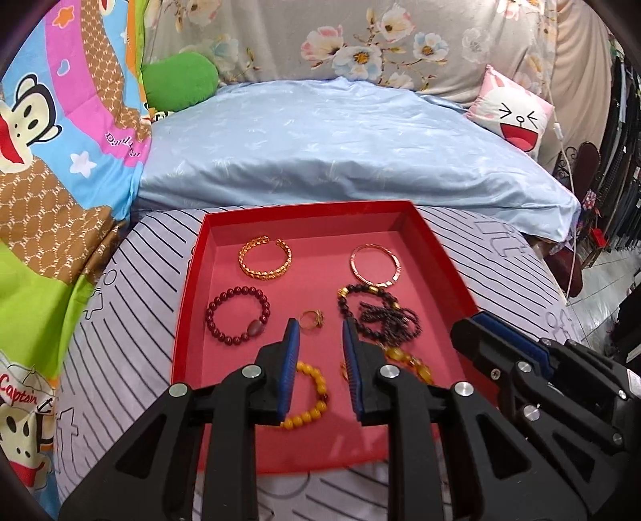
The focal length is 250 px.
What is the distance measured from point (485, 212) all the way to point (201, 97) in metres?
1.02

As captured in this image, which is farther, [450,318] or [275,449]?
[450,318]

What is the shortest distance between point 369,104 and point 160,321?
0.81 metres

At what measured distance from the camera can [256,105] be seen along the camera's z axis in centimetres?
62.8

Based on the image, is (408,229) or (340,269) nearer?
(340,269)

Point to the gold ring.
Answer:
(313, 320)

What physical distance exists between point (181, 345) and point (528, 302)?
0.39 metres

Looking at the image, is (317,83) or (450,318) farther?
(317,83)

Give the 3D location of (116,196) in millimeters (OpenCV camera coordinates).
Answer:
(-345, -108, 300)

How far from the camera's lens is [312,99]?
0.68 meters

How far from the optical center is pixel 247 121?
1.682 feet

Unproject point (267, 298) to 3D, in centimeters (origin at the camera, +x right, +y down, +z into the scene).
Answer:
(-5.2, 3.7, 23.7)

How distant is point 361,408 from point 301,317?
15.9cm

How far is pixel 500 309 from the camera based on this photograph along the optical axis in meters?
0.23

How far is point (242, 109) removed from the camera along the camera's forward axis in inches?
23.50

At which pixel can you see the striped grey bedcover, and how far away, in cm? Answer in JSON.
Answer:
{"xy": [120, 321], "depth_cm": 20.3}

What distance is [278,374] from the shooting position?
3.23 inches

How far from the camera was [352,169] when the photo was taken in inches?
15.02

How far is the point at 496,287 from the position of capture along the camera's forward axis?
25.2cm
